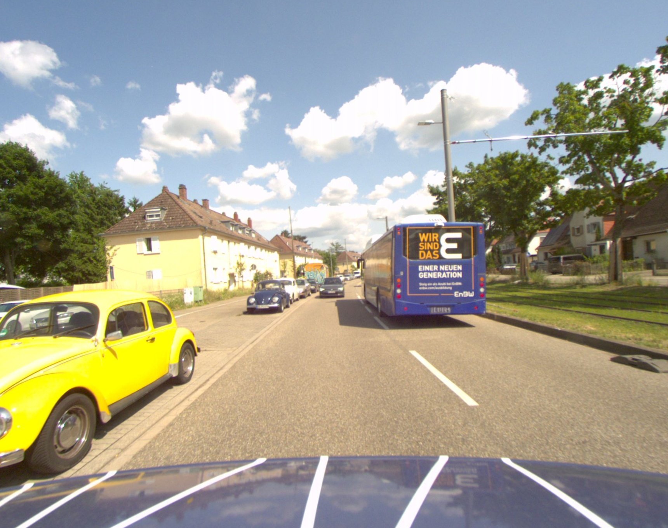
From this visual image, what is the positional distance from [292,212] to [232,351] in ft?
132

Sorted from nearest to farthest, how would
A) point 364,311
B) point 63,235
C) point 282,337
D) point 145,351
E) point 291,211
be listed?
point 145,351 → point 282,337 → point 364,311 → point 63,235 → point 291,211

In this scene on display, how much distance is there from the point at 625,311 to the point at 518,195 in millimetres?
17004

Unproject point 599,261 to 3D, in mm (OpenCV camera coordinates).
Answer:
(24873, -188, 33987)

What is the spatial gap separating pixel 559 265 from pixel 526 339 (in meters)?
36.4

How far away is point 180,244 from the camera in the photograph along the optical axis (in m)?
30.4

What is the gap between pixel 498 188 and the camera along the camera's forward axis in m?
28.2

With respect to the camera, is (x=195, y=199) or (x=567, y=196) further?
(x=195, y=199)

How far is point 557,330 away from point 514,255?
62718 mm

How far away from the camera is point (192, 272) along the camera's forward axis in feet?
99.1

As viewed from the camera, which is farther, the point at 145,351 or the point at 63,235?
the point at 63,235

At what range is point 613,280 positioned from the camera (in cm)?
1939

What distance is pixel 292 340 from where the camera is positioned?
9.31m

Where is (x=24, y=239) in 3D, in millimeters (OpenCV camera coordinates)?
(-25244, -1979, 28203)

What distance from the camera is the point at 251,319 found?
13653 mm

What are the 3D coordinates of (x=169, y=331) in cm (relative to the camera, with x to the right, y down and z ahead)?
(-243, 99, 509)

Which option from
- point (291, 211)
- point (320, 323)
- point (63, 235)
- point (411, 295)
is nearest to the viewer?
point (411, 295)

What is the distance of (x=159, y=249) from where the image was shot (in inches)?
1201

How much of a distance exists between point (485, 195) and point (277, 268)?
34.6 m

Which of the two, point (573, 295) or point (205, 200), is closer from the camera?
point (573, 295)

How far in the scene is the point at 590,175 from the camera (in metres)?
20.6

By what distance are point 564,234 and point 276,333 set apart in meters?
51.3

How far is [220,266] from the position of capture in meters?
34.0
